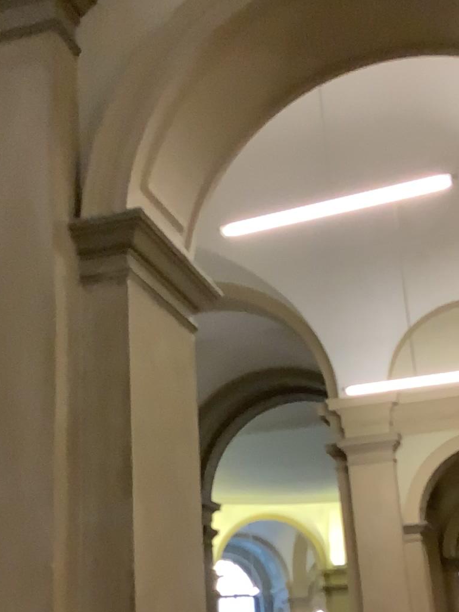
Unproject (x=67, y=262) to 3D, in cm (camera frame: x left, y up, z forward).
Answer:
(56, 15, 323)

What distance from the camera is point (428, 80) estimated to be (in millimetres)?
3879

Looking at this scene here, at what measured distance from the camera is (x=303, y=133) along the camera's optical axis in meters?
4.12

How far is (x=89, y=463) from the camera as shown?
9.84 feet

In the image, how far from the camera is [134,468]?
3044 mm

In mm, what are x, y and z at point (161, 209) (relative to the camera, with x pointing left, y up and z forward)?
(254, 359, 3515)

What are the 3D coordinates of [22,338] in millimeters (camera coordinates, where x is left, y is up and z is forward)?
(664, -106, 3023)

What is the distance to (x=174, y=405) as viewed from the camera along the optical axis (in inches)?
129

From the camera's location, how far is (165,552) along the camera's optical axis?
9.86 feet

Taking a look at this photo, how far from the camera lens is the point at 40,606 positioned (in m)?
2.72

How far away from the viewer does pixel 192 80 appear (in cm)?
354

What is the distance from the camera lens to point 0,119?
3.35 metres
